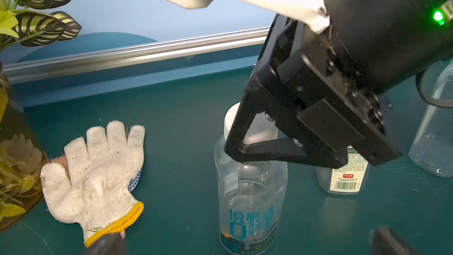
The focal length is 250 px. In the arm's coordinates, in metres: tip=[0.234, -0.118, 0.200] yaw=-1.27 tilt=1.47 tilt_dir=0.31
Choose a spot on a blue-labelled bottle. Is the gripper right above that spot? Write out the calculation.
Blue-labelled bottle: pixel (251, 198)
Spot straight below the gripper: below the picture
Offset right in the picture ≈ -0.001 m
Offset up in the picture ≈ 0.075 m
Picture right, in the arm's axes = (cos(yaw), sin(yaw)) = (cos(-1.27), sin(-1.27)) = (0.296, -0.955)
Picture up, in the arm's axes = (-sin(yaw), cos(yaw)) = (0.955, 0.296)
Move = offset right · picture right + offset up · picture up = -0.001 · (0.296, -0.955) + 0.075 · (0.955, 0.296) = (0.071, 0.023) m
Target = tip + move = (0.234, -0.118) + (0.071, 0.023) = (0.305, -0.095) m
Length of the move = √(0.071² + 0.023²) = 0.075 m
Lined up (within 0.02 m)? 0.075 ≥ 0.02, so no
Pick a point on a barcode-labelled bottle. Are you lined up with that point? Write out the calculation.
Barcode-labelled bottle: pixel (344, 177)
Spot straight below the gripper: below the picture
Offset right in the picture ≈ 0.109 m
Offset up in the picture ≈ 0.152 m
Picture right, in the arm's axes = (cos(yaw), sin(yaw)) = (cos(-1.27), sin(-1.27)) = (0.296, -0.955)
Picture up, in the arm's axes = (-sin(yaw), cos(yaw)) = (0.955, 0.296)
Move = offset right · picture right + offset up · picture up = 0.109 · (0.296, -0.955) + 0.152 · (0.955, 0.296) = (0.177, -0.059) m
Target = tip + move = (0.234, -0.118) + (0.177, -0.059) = (0.411, -0.177) m
Length of the move = √(0.177² + (-0.059)²) = 0.187 m
Lined up (within 0.02 m)? 0.187 ≥ 0.02, so no
